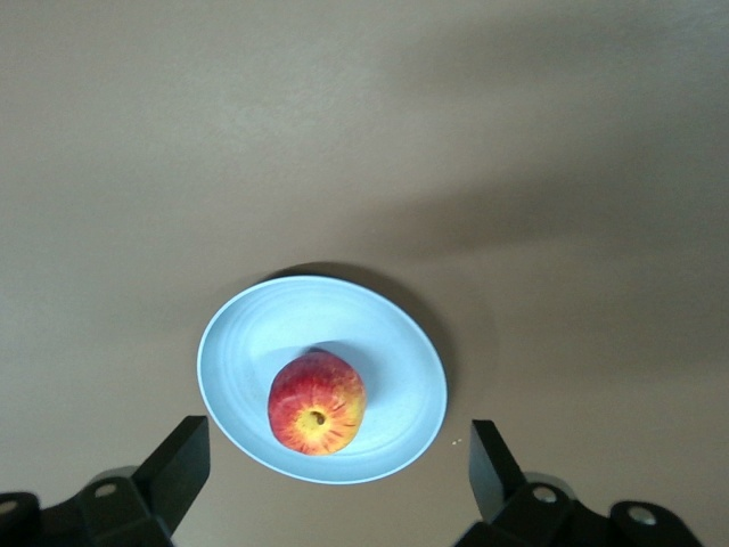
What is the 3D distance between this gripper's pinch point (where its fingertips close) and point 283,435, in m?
0.163

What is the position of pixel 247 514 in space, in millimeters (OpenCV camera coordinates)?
(-125, 245, 454)

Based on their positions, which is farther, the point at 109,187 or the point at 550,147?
the point at 109,187

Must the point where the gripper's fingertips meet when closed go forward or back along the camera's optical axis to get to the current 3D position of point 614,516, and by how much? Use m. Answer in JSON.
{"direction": "back", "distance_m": 0.066}

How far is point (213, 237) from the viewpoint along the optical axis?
0.332 m

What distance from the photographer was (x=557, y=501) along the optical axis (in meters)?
0.102

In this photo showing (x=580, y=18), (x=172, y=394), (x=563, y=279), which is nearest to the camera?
(x=580, y=18)

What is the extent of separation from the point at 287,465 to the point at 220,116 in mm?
289

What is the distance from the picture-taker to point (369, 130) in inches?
11.27

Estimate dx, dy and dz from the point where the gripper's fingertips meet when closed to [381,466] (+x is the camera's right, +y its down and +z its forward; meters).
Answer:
(0.021, 0.097, 0.209)

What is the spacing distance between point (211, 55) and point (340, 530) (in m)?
0.438

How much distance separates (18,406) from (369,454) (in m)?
0.351

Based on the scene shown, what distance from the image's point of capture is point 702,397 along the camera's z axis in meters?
0.333

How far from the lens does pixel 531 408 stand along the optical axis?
14.08 inches

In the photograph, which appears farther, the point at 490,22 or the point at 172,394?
the point at 172,394

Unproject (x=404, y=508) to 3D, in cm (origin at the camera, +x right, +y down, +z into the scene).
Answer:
(3.5, 22.1, 42.2)

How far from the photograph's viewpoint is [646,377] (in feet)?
1.092

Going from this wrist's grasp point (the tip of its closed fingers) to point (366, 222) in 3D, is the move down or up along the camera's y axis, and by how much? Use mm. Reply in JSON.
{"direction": "up", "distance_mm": 101}

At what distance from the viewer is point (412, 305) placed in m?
0.334

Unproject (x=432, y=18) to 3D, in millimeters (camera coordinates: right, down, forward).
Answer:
(37, -152, 256)

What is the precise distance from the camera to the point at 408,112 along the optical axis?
0.279 metres

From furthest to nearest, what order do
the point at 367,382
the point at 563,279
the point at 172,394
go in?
the point at 172,394 > the point at 367,382 > the point at 563,279

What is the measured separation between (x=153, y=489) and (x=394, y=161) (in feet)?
0.767

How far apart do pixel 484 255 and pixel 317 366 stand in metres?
0.142

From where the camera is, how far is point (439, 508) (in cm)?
41.7

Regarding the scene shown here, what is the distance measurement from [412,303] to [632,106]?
0.618 ft
